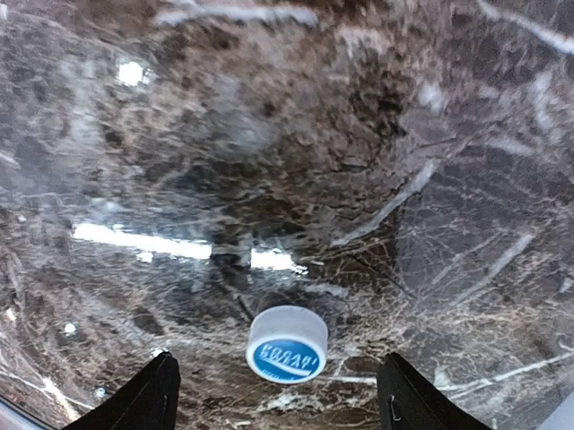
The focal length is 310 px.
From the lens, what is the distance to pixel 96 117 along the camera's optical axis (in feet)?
0.288

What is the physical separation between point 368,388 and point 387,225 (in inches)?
3.41

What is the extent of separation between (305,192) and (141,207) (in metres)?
0.057

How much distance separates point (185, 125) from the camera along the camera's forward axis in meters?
0.087

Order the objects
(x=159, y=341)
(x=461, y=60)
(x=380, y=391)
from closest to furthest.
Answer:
(x=461, y=60)
(x=380, y=391)
(x=159, y=341)

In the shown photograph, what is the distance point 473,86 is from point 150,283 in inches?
5.21

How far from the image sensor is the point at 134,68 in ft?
0.264

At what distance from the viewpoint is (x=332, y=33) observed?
72mm

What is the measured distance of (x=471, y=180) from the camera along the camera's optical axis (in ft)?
0.273

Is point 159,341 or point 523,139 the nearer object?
point 523,139

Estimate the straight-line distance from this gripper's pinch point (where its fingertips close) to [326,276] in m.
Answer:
0.036

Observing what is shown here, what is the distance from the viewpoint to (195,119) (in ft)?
0.281

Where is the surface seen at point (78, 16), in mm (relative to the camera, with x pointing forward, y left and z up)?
(73, 68, 67)

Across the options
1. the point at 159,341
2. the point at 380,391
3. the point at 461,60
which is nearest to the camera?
the point at 461,60

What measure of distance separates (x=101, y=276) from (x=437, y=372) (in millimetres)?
159

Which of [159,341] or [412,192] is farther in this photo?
[159,341]

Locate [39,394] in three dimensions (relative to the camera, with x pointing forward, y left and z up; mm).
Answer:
(199, 231, -173)

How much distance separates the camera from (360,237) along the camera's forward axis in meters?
0.095

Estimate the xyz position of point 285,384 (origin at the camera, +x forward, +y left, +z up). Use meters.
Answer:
(0.130, -0.003, -0.080)

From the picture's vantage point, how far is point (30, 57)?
3.14 inches

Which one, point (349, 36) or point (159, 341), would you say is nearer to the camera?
point (349, 36)

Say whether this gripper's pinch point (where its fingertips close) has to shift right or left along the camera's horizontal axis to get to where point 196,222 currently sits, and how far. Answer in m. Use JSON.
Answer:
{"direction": "left", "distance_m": 0.027}

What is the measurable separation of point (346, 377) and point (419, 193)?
0.292 feet

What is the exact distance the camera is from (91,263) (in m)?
0.114

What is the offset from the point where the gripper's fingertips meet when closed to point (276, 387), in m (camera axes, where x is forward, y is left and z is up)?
(0.038, 0.001, -0.030)

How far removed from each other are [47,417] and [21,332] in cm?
18.1

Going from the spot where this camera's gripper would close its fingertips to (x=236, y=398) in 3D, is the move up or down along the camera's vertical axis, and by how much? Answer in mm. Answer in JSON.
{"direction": "down", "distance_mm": 43}
